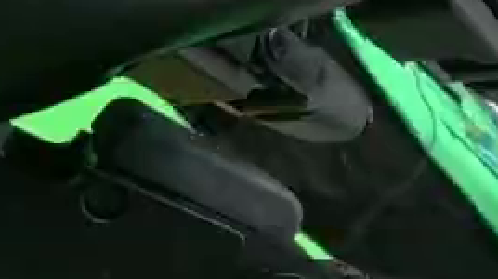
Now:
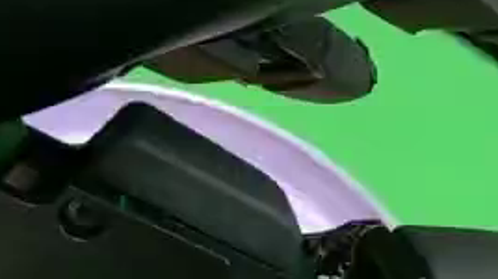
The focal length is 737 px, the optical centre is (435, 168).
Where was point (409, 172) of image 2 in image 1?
out of view
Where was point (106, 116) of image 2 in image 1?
out of view
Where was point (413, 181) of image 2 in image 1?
out of view
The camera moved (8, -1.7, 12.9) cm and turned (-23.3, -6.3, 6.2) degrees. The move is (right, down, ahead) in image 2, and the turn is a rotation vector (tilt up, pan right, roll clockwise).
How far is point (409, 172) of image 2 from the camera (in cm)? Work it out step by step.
Match in image 1: out of view, so can't triangulate
Depth ≈ 37.6 cm
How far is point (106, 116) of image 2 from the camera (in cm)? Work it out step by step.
Match in image 1: out of view, so can't triangulate
Depth ≈ 24.2 cm
